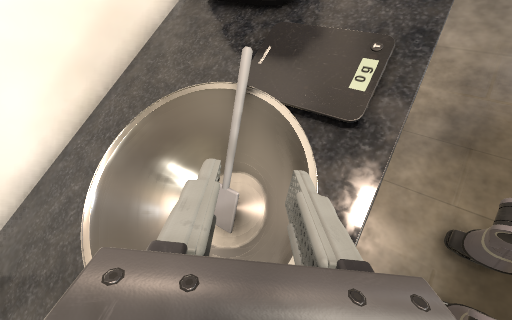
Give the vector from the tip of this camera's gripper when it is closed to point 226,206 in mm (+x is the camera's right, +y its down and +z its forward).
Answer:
(-39, 48, 154)

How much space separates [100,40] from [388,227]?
1.253 m

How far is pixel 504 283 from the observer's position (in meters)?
0.879

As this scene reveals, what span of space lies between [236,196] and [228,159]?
5.0 centimetres

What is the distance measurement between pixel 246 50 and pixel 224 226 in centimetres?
22.7

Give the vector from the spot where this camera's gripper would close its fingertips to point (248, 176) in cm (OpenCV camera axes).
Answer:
(-1.1, 1.0, 19.7)

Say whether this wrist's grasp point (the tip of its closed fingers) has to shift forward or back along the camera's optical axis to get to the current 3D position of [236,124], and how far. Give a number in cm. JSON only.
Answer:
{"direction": "forward", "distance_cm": 11.0}

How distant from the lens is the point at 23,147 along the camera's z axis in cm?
45.2

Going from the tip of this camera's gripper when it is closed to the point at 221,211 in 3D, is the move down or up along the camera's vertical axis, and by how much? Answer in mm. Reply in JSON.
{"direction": "down", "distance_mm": 56}

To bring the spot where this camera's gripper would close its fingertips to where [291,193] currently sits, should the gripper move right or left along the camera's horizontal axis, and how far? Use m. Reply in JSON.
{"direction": "right", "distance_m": 0.024}

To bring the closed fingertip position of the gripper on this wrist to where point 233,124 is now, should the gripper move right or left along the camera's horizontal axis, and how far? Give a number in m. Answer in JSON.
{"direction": "left", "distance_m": 0.025}

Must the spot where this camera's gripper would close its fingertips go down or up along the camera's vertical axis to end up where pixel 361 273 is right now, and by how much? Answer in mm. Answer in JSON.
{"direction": "down", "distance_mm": 18}

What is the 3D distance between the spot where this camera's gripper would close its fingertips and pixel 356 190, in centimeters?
20.3

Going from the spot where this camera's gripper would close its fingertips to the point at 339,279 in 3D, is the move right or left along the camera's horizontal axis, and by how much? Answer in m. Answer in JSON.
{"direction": "right", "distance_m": 0.024}

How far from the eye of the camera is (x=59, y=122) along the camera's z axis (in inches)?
19.21

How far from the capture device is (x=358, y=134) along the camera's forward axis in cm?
33.0

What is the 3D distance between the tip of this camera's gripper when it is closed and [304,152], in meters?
0.080

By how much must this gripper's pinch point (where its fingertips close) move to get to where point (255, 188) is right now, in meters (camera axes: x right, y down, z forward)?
(0.000, 0.027, 0.187)

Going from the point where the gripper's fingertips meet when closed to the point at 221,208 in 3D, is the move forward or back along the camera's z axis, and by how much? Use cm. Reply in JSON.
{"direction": "forward", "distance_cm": 15.9}

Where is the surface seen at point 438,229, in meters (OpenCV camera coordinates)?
(0.809, 0.308, 1.000)
